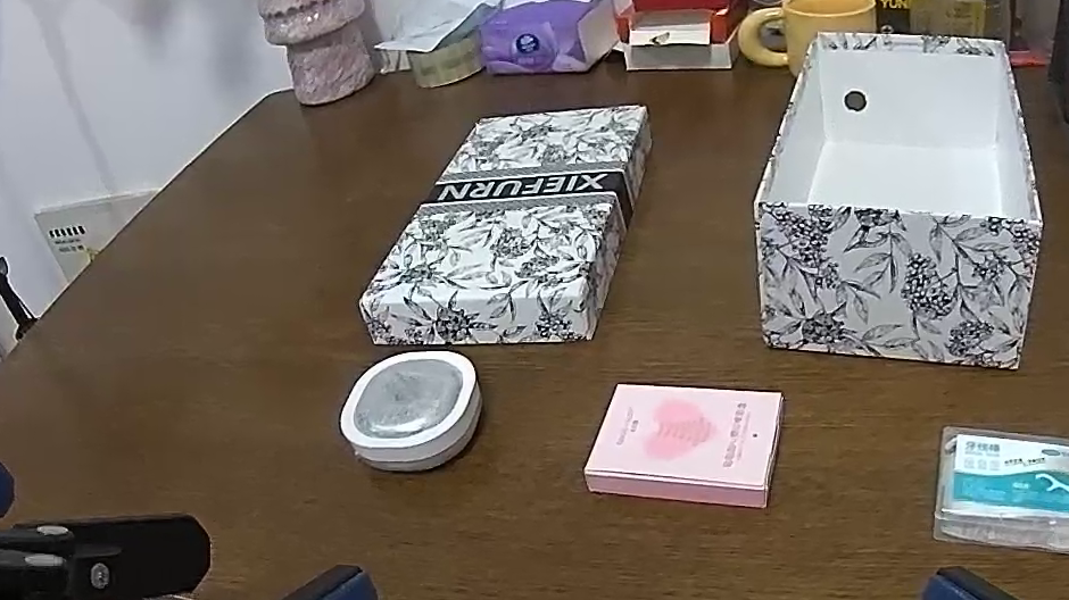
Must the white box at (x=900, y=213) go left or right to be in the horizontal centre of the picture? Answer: left
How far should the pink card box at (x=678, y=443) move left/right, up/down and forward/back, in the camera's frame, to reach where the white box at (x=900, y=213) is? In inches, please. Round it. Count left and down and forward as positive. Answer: [-4, -5, -1]
